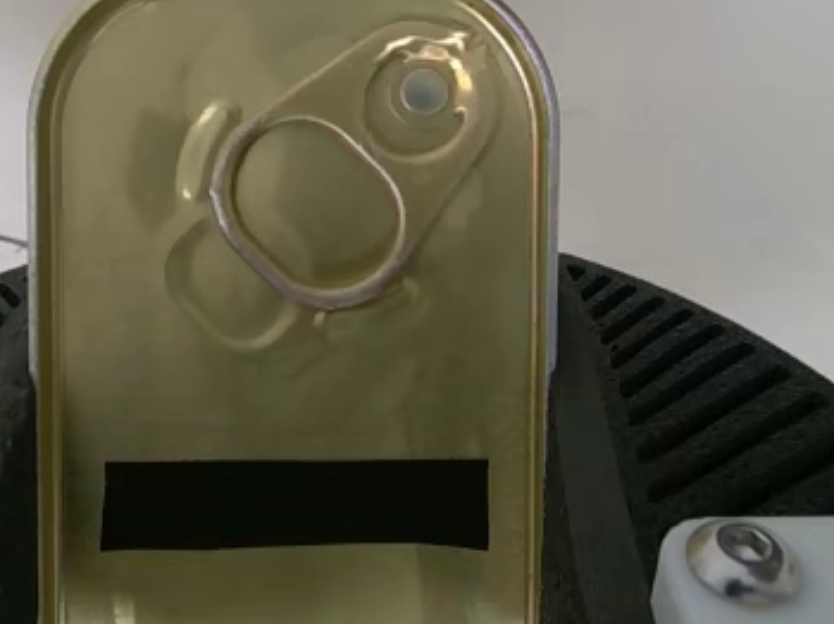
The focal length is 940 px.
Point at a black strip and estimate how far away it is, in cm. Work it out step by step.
Pixel: (177, 506)
Endpoints: (106, 504), (487, 504)
Apparent size = 487 − 106 = 381 px
True size ≈ 3.9 cm
Distance = focal length × true size / apparent size = 940 × 3.9 / 381 = 9.6 cm
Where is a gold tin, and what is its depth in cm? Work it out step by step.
Pixel: (294, 160)
Endpoints: (36, 376), (546, 376)
Apparent size = 546 − 36 = 510 px
True size ≈ 5.2 cm
Distance = focal length × true size / apparent size = 940 × 5.2 / 510 = 9.6 cm
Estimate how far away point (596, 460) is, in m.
0.081
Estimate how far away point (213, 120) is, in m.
0.095
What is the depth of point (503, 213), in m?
0.096
